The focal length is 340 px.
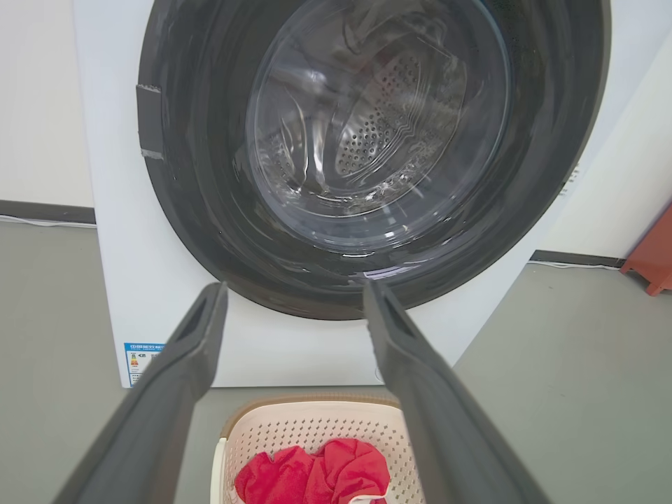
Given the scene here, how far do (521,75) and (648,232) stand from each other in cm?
135.7

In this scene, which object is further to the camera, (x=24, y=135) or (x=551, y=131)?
(x=24, y=135)

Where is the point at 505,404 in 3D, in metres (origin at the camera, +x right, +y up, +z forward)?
(0.352, -0.320, 0.754)

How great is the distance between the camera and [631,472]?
70.1 centimetres

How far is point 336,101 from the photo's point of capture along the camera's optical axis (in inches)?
15.56

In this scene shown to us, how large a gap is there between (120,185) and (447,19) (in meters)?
0.383

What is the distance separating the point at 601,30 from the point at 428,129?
186mm

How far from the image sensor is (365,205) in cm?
48.0

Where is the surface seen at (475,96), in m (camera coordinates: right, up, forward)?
(0.162, 0.181, 0.409)

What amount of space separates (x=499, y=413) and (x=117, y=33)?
0.857 m

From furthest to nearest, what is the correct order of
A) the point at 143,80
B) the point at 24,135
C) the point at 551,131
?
the point at 24,135, the point at 551,131, the point at 143,80

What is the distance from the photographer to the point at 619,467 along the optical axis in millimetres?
704

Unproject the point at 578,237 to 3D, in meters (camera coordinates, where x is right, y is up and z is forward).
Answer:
(0.849, 0.051, 1.273)

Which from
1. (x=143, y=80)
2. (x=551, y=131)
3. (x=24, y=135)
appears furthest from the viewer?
(x=24, y=135)

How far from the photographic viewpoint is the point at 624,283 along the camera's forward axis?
1.292 m

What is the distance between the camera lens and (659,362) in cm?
99.0

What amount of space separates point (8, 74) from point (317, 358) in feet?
2.950

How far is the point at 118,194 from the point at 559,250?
55.22 inches

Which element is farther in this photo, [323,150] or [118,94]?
[323,150]

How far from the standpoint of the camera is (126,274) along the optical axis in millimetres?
419

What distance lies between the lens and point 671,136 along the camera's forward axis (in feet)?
3.563

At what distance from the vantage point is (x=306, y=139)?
16.22 inches
